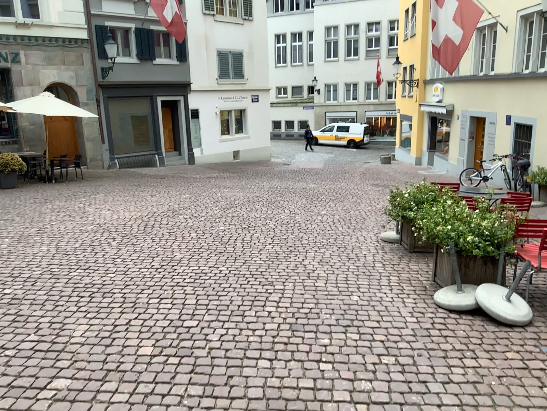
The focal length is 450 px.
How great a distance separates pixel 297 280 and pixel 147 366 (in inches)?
85.8

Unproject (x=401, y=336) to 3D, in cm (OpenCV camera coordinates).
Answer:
(102, 100, 349)

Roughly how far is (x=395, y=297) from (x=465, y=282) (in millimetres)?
671

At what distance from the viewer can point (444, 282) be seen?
432 centimetres

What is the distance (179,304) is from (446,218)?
2685 mm

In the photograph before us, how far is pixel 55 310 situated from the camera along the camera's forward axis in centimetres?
388

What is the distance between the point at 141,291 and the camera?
14.4ft

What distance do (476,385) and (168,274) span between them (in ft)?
10.5

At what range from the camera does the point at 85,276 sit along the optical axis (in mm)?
4871

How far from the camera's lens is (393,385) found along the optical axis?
278 centimetres

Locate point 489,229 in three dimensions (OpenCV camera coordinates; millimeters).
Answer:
(2024, 214, 4172)

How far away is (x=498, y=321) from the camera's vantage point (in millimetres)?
3773

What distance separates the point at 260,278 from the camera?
486 cm

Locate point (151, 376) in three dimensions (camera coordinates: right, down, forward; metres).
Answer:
(-0.73, 1.06, 2.82)

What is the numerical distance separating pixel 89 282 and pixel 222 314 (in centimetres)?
164

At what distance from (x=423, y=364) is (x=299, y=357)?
0.83 metres

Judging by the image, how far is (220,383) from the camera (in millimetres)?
2770

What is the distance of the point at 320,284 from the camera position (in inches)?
185
